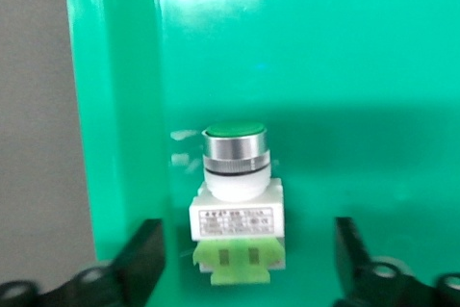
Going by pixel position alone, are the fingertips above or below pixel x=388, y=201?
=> below
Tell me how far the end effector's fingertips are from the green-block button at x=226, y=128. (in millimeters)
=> 55
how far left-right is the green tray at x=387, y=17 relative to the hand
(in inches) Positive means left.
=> -2.4
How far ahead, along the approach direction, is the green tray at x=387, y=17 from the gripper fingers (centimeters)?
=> 0.7
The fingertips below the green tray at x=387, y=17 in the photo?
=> yes
